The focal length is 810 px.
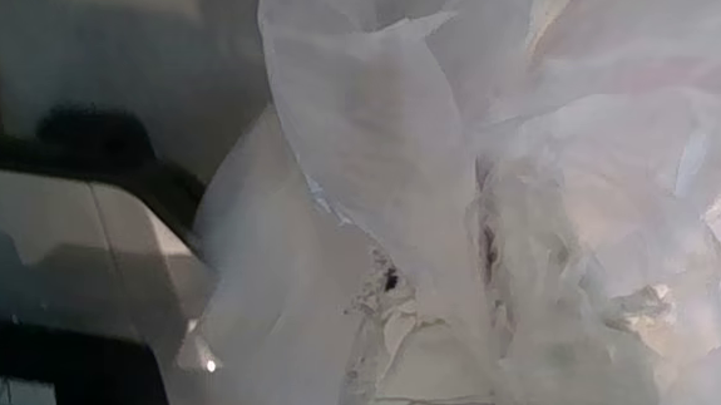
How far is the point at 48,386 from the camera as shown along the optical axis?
0.54 m

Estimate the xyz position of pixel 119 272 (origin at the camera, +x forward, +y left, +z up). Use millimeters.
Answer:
(504, 146, -43)

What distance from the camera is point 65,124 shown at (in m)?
0.66

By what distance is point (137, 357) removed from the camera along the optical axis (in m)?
0.52

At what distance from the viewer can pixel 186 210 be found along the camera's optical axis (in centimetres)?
51.2

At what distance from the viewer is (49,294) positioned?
516 millimetres

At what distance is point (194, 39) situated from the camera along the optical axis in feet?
2.37

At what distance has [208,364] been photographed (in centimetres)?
50.8

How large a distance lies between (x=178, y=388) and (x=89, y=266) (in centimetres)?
9.4

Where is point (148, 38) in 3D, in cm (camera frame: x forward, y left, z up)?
(73.0, 18.5, 14.5)

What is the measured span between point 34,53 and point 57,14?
0.140 ft

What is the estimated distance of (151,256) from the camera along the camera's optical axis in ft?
1.63

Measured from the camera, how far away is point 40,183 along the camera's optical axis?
1.629 ft

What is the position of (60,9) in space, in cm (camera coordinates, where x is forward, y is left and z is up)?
(73.8, 26.4, 17.1)
